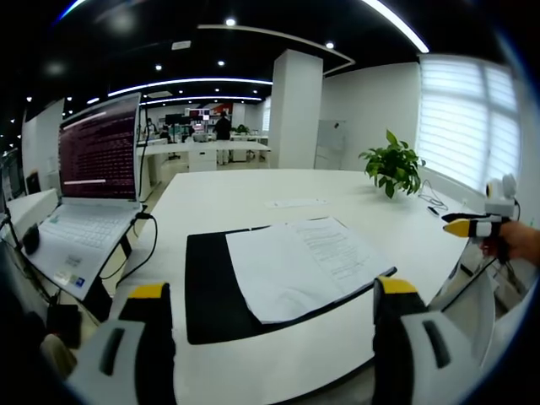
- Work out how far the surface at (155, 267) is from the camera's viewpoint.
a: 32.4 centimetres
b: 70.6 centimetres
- a
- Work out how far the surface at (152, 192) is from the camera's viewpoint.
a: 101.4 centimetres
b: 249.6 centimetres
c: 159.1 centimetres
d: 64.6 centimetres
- b
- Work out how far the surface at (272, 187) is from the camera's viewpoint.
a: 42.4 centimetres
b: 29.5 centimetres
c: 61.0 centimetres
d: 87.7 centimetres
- d
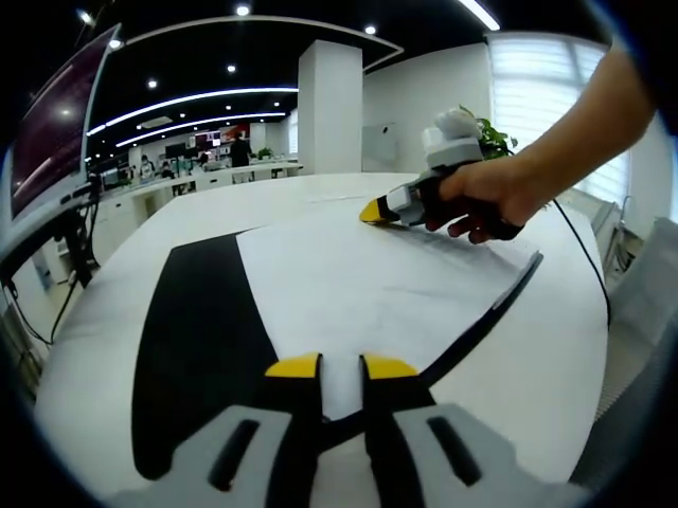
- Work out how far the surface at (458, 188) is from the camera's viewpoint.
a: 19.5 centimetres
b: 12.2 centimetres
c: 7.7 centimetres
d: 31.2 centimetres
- a
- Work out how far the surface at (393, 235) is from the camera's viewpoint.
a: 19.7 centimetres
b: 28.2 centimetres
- b
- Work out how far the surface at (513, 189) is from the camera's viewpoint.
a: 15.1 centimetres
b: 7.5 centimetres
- a
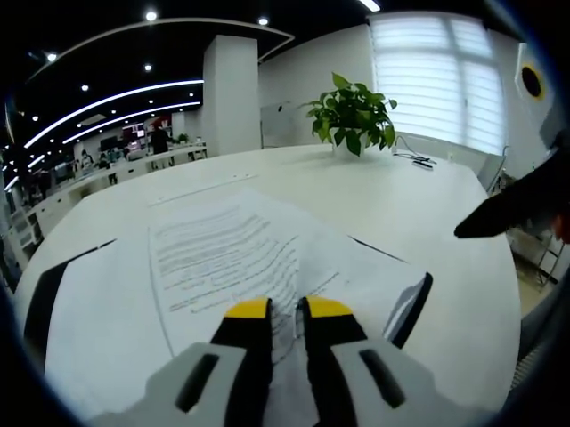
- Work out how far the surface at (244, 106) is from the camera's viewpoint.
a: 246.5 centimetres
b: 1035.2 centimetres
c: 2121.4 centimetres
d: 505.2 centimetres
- a
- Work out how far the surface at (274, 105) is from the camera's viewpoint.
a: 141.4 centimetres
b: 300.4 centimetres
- b
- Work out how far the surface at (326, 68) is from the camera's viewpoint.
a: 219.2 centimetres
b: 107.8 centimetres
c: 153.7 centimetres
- a
